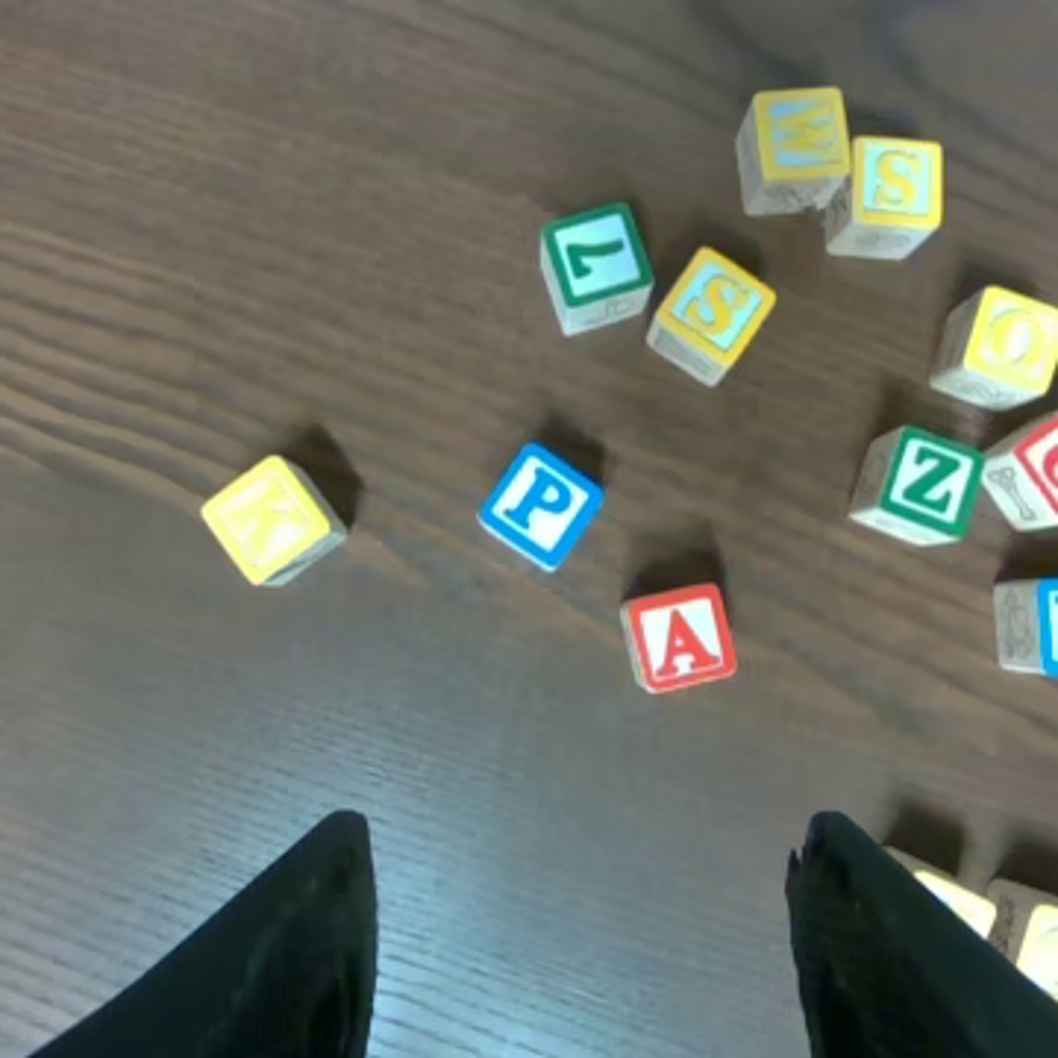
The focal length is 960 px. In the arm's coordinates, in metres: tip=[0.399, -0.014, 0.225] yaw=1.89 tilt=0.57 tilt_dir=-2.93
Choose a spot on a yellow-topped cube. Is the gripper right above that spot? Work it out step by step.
Yellow-topped cube: at (794, 142)
Going straight down, the gripper lands at: (527, 701)
Offset right in the image ≈ 0.085 m
Offset up in the image ≈ 0.185 m
Image right, in the arm's axes = (cos(yaw), sin(yaw)) = (cos(1.89), sin(1.89)) = (-0.314, 0.949)
Image up, in the arm's axes = (-sin(yaw), cos(yaw)) = (-0.949, -0.314)
Move = offset right × image right + offset up × image up = 0.085 × (-0.314, 0.949) + 0.185 × (-0.949, -0.314) = (-0.202, 0.023) m
New position = tip + move = (0.399, -0.014) + (-0.202, 0.023) = (0.197, 0.009) m
Distance to move = √((-0.202)² + 0.023²) = 0.203 m
Lined up (within 0.02 m)? 0.203 ≥ 0.02, so no
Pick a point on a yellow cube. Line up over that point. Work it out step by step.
Yellow cube: at (271, 518)
Going straight down, the gripper lands at: (527, 701)
Offset right in the image ≈ -0.081 m
Offset up in the image ≈ 0.058 m
Image right, in the arm's axes = (cos(yaw), sin(yaw)) = (cos(1.89), sin(1.89)) = (-0.314, 0.949)
Image up, in the arm's axes = (-sin(yaw), cos(yaw)) = (-0.949, -0.314)
Move = offset right × image right + offset up × image up = -0.081 × (-0.314, 0.949) + 0.058 × (-0.949, -0.314) = (-0.030, -0.095) m
New position = tip + move = (0.399, -0.014) + (-0.030, -0.095) = (0.369, -0.109) m
Distance to move = √((-0.030)² + (-0.095)²) = 0.100 m
Already lined up (within 0.02 m)? 0.100 ≥ 0.02, so no
